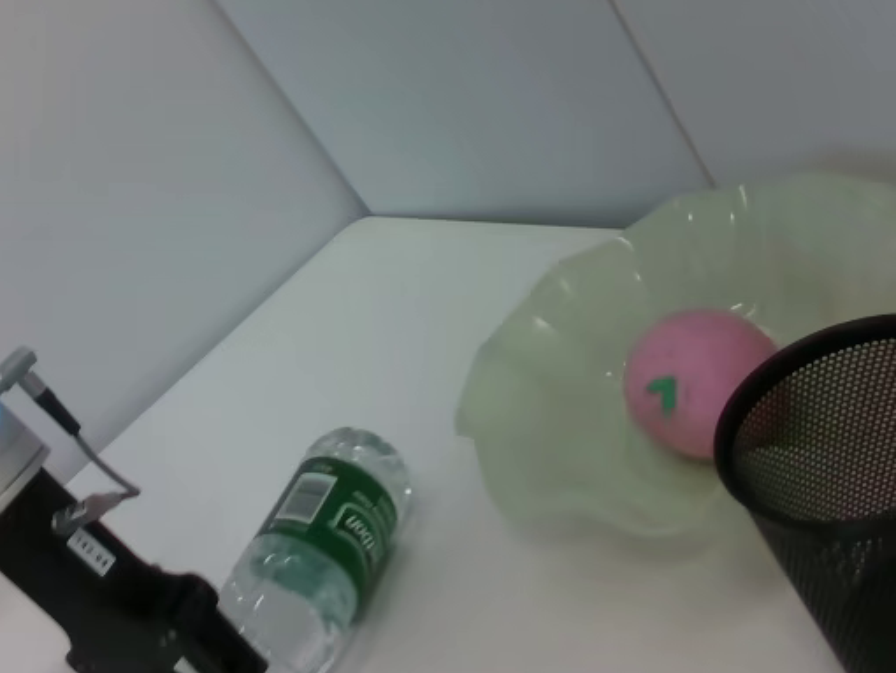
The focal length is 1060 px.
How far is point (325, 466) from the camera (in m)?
0.529
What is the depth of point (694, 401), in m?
0.447
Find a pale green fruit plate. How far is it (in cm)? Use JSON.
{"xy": [793, 253], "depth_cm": 50.7}
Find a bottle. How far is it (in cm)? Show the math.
Position in the image: (296, 591)
Endpoints: (264, 525), (370, 590)
Size in pixels = sqrt((370 - 264)**2 + (590 - 525)**2) = 124 px
Real size ~ 5.9 cm
Depth = focal length * real size / size in pixels = 1060 * 5.9 / 124 = 50.4 cm
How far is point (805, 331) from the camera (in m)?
0.500
